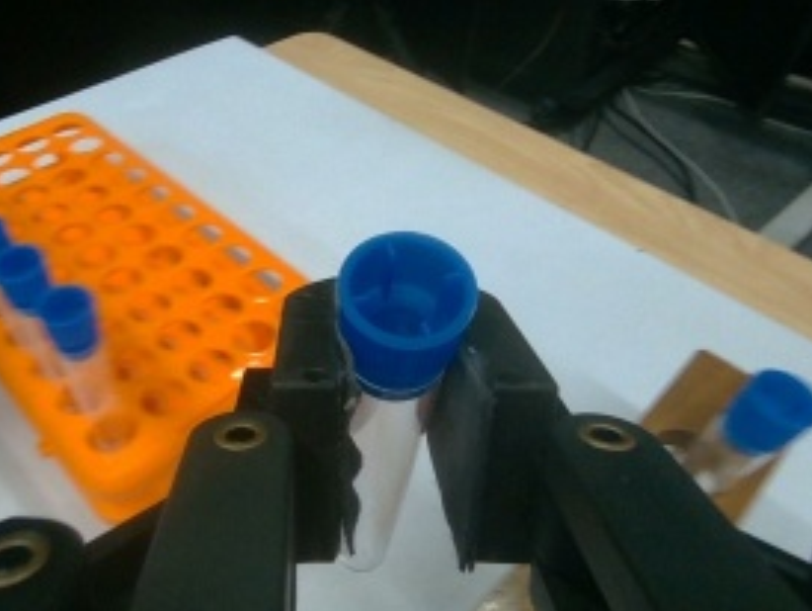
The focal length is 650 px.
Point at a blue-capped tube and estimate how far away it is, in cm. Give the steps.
Location: (774, 410)
Edge pixels: (730, 405), (773, 458)
Size in pixels = √((773 - 730)² + (458 - 405)²) = 68 px
Actual size ≈ 1.6 cm
Depth = focal length · actual size / size in pixels = 650 · 1.6 / 68 = 15.3 cm
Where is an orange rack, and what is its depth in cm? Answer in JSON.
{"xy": [191, 283], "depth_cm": 29.6}
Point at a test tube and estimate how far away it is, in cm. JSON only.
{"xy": [66, 306], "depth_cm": 18.5}
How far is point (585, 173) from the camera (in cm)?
46.5
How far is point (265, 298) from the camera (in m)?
0.282
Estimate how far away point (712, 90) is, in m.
1.777
